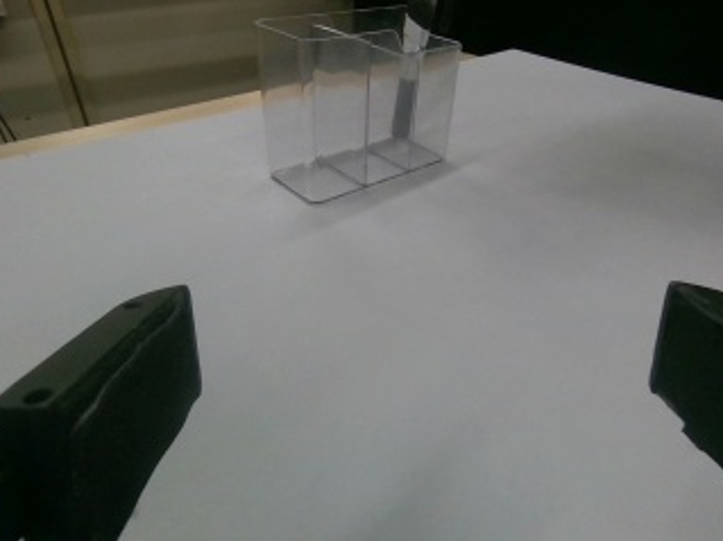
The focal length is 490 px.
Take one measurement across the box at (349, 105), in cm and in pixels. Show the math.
True span ≈ 13.4 cm
Endpoints: (263, 113), (454, 96)
Span in pixels = √((454 − 263)² + (113 − 96)²) = 192 px
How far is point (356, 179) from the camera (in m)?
0.330
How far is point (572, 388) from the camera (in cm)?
20.6
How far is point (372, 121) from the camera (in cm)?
31.2
